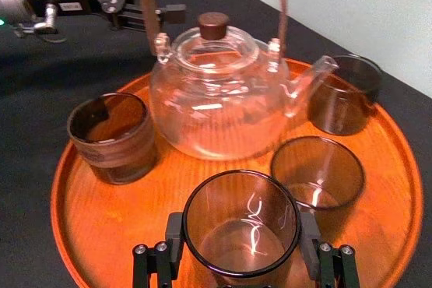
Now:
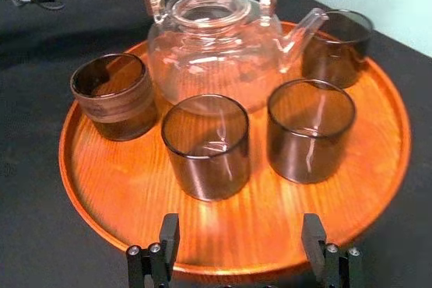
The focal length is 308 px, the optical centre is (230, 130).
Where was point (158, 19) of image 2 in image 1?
[162, 59]
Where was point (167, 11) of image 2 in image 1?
[172, 51]
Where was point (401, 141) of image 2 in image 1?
[412, 199]
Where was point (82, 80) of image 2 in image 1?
[80, 120]
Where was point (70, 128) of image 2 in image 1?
[64, 170]
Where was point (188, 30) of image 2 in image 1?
[193, 75]
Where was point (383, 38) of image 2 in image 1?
[393, 81]
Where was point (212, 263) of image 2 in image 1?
out of view
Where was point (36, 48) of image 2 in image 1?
[36, 75]
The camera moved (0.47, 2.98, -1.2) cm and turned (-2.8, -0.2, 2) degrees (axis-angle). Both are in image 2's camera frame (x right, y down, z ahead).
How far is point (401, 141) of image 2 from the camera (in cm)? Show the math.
In image 1: (412, 199)
Lens distortion: small
Without the rotation = (412, 199) rotated by (2.8, 0.2, -2) degrees = (414, 177)
Disparity in y = 177 - 141 = 36 px
Pixels from centre = 177 - 130 = 47 px
Depth = (focal length * move down - pixels from centre * move ahead) / disparity = (308 * 2.98 - 47 * (-1.2)) / 36 = (917.84 - (-56.4)) / 36 = 974.24 / 36 = 27.1 cm
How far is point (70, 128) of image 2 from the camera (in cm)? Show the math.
In image 1: (64, 170)
Lens distortion: small
Without the rotation = (64, 170) rotated by (2.8, 0.2, -2) degrees = (68, 160)
Disparity in y = 160 - 128 = 32 px
Pixels from centre = 160 - 130 = 30 px
Depth = (focal length * move down - pixels from centre * move ahead) / disparity = (308 * 2.98 - 30 * (-1.2)) / 32 = (917.84 - (-36)) / 32 = 953.84 / 32 = 29.8 cm
